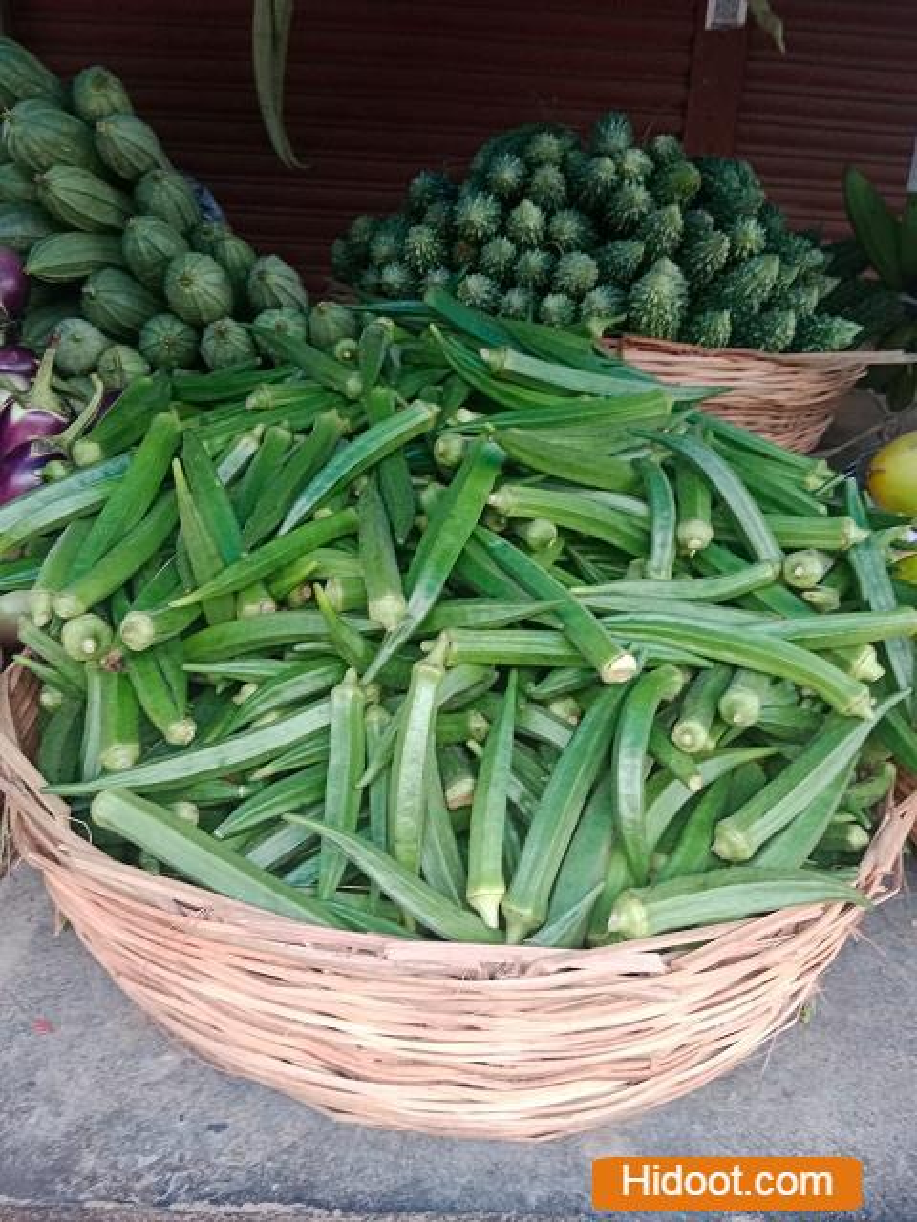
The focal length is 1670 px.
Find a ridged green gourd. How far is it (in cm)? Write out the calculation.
Pixel: (73, 256)
Endpoints: (25, 264), (121, 249)
Size in pixels = sqrt((121 - 25)**2 + (264 - 249)**2) = 97 px
Actual size ~ 7.5 cm
Distance from the camera = focal length * actual size / size in pixels = 1670 * 7.5 / 97 = 129.1 cm
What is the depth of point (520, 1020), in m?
0.871
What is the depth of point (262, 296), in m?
1.281
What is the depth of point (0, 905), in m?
1.096
